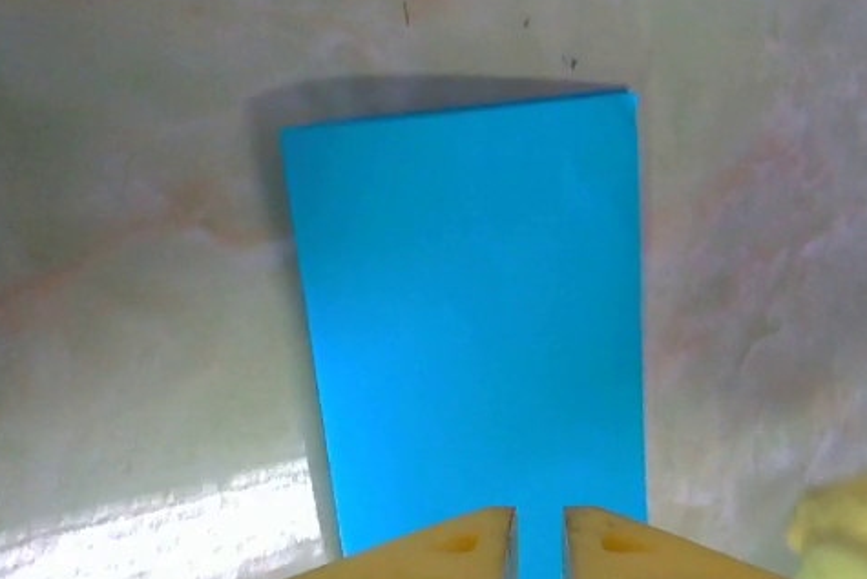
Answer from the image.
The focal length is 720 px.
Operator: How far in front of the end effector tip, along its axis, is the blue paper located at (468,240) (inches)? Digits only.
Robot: 2.9
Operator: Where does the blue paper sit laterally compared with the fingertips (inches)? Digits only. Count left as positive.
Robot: 0.7
